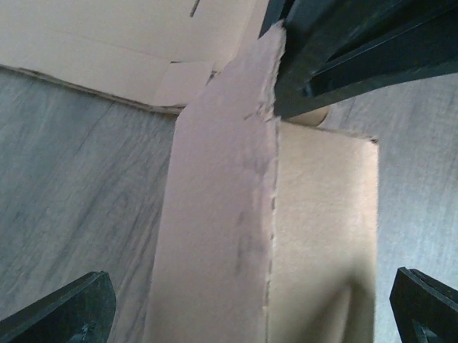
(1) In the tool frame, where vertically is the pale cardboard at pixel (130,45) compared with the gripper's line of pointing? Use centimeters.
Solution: 6.4 up
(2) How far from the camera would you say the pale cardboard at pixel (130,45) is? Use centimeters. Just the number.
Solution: 33.4
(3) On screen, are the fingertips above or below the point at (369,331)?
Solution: above
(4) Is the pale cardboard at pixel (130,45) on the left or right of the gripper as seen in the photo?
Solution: left
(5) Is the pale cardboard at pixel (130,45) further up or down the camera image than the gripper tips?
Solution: up
